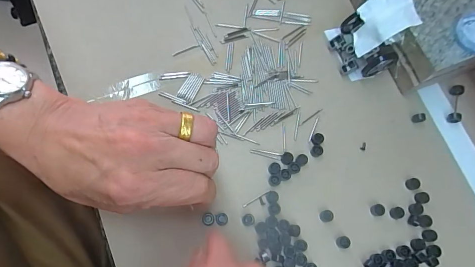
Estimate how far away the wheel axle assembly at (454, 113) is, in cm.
27.2
